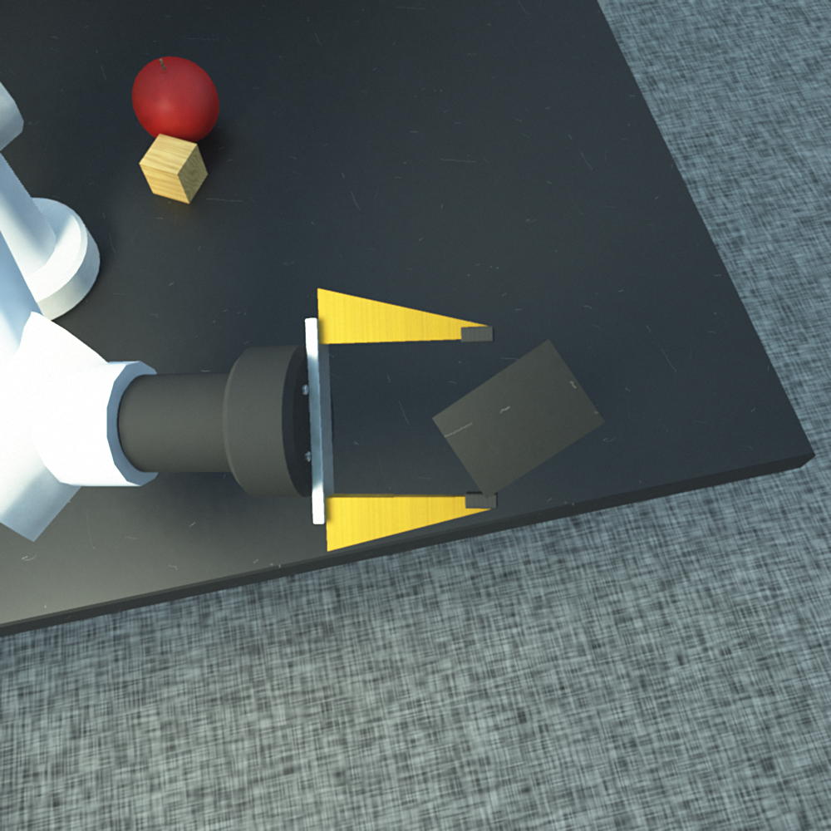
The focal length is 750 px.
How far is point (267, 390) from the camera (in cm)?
36.0
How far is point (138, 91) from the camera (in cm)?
67.2
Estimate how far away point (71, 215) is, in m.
0.645
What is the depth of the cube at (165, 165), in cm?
65.9
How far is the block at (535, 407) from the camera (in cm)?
35.9
